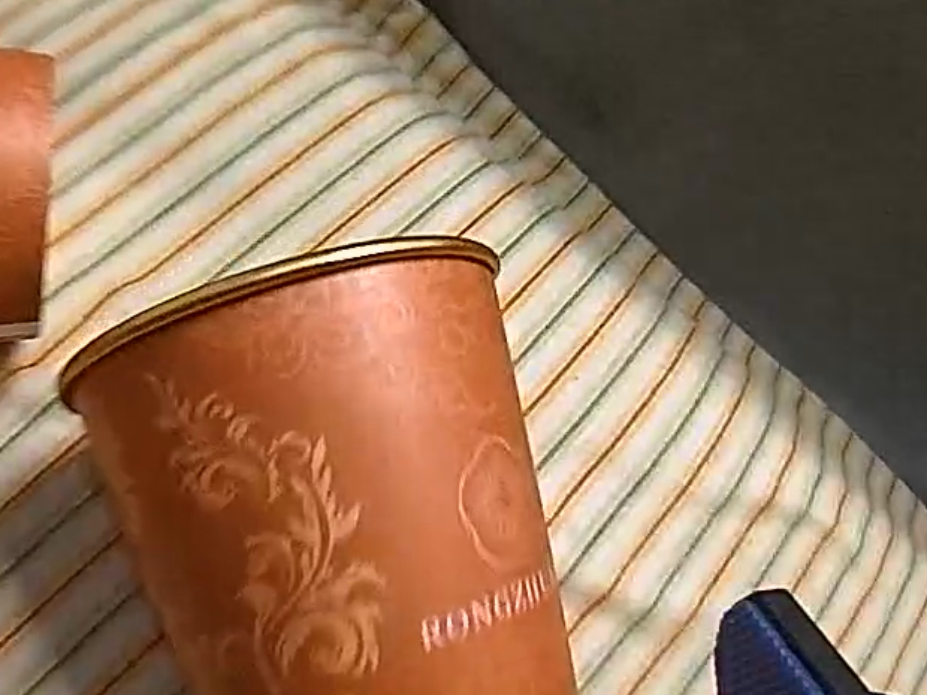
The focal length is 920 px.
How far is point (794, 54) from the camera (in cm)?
20.8
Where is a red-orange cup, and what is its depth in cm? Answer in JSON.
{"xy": [311, 455], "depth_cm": 11.1}
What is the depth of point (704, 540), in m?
0.19
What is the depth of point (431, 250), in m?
0.12
